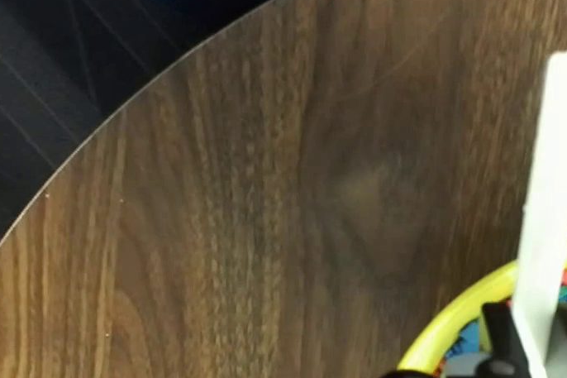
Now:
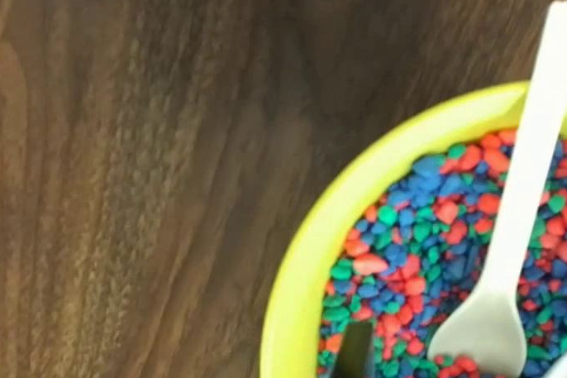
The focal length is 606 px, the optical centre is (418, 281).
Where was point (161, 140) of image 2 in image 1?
[252, 336]
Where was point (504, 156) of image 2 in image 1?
hidden
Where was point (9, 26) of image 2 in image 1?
[118, 278]
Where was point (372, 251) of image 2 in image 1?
out of view
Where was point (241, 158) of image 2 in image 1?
[320, 334]
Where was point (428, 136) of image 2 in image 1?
[466, 311]
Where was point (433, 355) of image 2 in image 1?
out of view
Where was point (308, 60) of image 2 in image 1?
[355, 238]
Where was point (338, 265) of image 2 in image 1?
out of view
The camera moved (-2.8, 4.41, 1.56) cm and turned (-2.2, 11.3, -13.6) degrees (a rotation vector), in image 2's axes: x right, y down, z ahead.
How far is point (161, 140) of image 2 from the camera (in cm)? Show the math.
Match in image 1: (252, 336)
Lens distortion: small
With the camera's turn undone = (252, 336) rotated by (2.2, -11.3, 13.6) degrees = (109, 258)
Disparity in y = 258 - 140 = 118 px
Pixels from centre = 258 - 281 = -23 px
Depth = (focal length * move down - pixels from centre * move ahead) / disparity = (606 * 4.41 - (-23) * 1.56) / 118 = (2672.46 - (-35.88)) / 118 = 2708.34 / 118 = 23.0 cm
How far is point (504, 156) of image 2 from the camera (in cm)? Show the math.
Match in image 1: hidden, so can't triangulate
Estimated depth ≈ 19.5 cm
